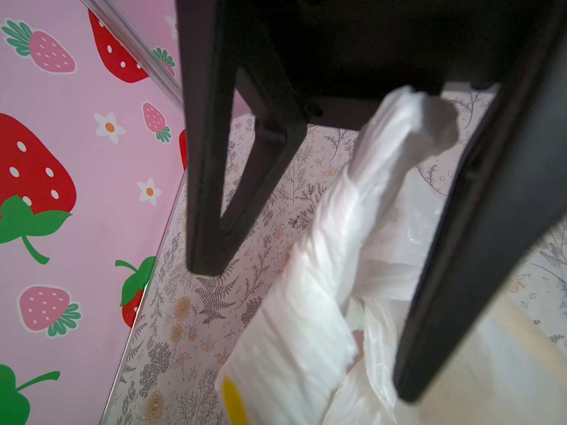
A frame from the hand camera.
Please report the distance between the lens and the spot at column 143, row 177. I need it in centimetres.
56.2
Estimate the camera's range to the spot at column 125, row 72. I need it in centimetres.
55.7
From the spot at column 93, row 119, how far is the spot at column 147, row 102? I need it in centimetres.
15.0
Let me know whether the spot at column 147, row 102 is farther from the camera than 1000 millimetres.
no
